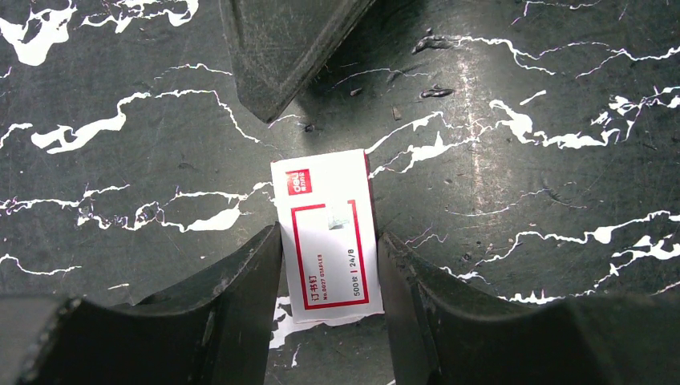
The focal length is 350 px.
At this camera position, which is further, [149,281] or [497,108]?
[149,281]

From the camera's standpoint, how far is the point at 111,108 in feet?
0.549

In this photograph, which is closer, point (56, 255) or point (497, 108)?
point (497, 108)

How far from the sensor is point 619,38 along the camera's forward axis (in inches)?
5.50

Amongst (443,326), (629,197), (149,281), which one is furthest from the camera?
(149,281)

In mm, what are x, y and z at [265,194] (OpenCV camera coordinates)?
(-31, -1, 159)

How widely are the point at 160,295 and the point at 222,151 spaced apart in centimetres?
9.3

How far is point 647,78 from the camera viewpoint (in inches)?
5.46

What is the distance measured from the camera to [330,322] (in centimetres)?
15.6

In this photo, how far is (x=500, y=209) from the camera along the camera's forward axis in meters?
0.146

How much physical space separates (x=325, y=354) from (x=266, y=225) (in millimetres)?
64

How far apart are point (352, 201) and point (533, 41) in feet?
0.333

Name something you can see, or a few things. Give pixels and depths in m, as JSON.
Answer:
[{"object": "small red-and-white staple box", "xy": [329, 233], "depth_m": 0.143}]

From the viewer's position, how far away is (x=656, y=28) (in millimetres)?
138

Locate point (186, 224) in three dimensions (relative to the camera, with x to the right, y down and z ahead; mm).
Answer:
(-70, 13, 164)

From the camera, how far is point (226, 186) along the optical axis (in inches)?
6.33

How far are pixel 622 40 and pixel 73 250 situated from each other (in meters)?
0.266

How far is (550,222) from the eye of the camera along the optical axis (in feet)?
0.473
